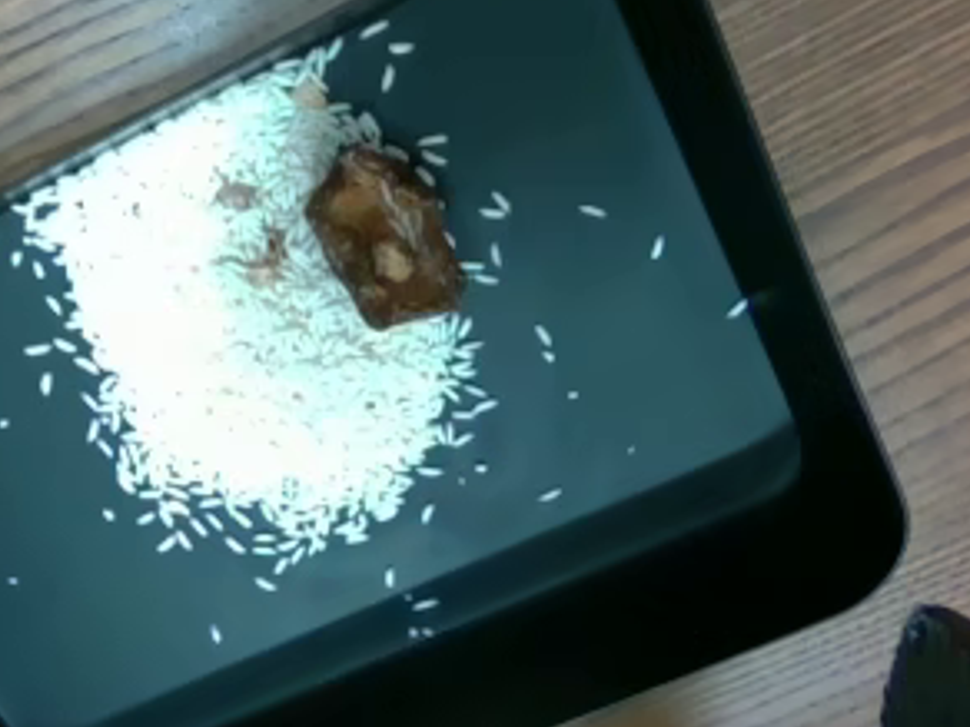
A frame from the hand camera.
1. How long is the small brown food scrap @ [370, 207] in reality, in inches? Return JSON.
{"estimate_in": 1.7}
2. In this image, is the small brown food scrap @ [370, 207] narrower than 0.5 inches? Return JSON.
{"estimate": false}
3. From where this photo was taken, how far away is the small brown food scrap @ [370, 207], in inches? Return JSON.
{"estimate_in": 9.9}
